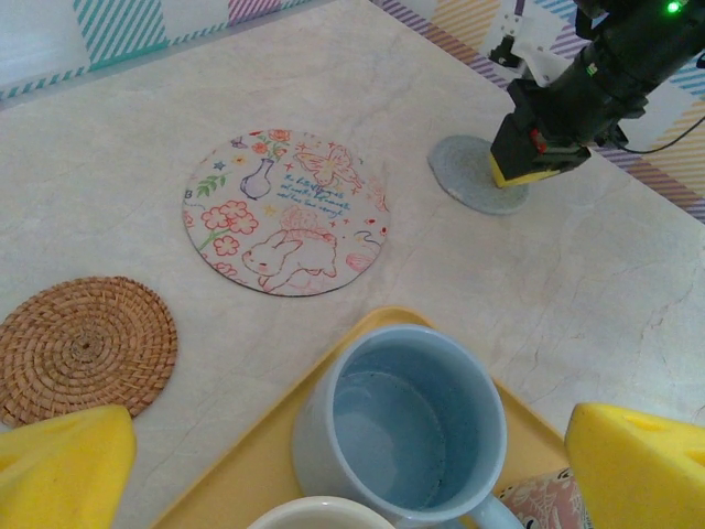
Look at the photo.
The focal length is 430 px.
How far apart, point to point, are the wicker coaster at x=84, y=347 and the round floral coaster at x=284, y=212?
[A] 177 millimetres
[B] 315 millimetres
[C] 562 millimetres
[A]

Please identify which of the wicker coaster at x=84, y=347 and the round floral coaster at x=284, y=212 is nearest the camera.
[A] the round floral coaster
[B] the wicker coaster
[B]

How far does the spot at x=231, y=351 lie from the point of view of this shot?
[A] 156 millimetres
[B] 45 millimetres
[C] 291 millimetres
[D] 84 millimetres
[C]

Taking depth into account, what's the distance between the spot at x=231, y=351 and the spot at x=54, y=433?
[A] 662 millimetres
[B] 380 millimetres
[C] 218 millimetres
[D] 1152 millimetres
[C]

What distance separates the spot at x=581, y=118 from the camera?
[A] 197 millimetres
[B] 118 millimetres
[C] 71 millimetres
[D] 329 millimetres
[D]

The spot at x=670, y=384 or the spot at x=568, y=54, farther from camera?
[A] the spot at x=670, y=384
[B] the spot at x=568, y=54
[B]

Is the spot at x=628, y=186 nearer the camera than the spot at x=54, y=433 is?
[A] No
[B] Yes
[A]

